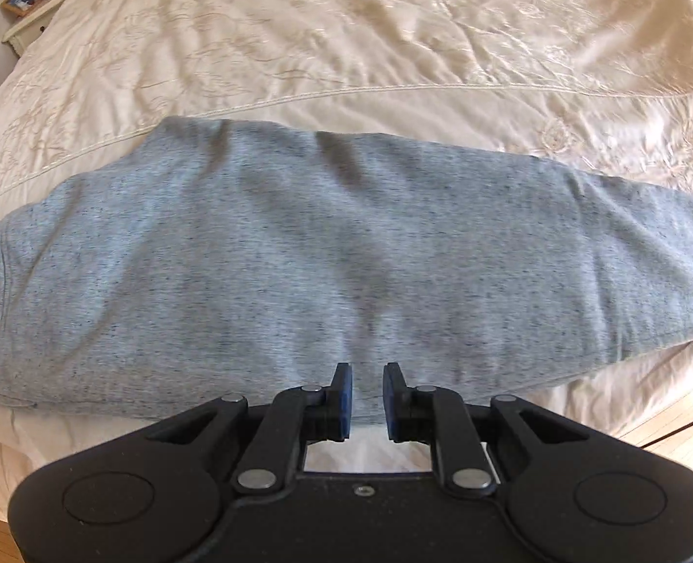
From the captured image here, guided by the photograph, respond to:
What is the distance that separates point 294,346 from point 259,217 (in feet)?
0.30

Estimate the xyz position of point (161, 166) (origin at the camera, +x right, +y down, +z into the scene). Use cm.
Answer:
(-14.7, -9.0, 25.2)

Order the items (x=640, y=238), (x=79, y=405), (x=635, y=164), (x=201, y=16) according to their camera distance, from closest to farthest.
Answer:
(x=79, y=405) < (x=640, y=238) < (x=635, y=164) < (x=201, y=16)

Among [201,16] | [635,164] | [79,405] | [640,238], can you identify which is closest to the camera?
[79,405]

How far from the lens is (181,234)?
22.7 centimetres

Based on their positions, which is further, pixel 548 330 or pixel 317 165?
pixel 317 165

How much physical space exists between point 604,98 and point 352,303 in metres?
0.39

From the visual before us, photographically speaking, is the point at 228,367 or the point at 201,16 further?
the point at 201,16

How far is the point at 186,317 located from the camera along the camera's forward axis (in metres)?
0.21

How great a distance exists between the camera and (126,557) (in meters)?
0.04

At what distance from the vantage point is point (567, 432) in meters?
0.07

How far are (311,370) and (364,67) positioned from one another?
0.927 feet

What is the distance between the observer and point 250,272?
21.5cm

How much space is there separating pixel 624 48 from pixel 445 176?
0.49 meters

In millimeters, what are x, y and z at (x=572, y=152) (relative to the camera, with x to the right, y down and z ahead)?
(205, -120, 273)

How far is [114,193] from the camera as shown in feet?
0.76

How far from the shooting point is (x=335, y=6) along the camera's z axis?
0.36m

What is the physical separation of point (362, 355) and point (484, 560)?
0.15 metres

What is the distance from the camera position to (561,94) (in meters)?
0.30

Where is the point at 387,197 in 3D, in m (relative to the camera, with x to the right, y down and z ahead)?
(0.027, -0.057, 0.240)

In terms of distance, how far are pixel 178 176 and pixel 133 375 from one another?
0.15 metres

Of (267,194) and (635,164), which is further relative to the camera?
(635,164)

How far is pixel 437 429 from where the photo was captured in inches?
3.09
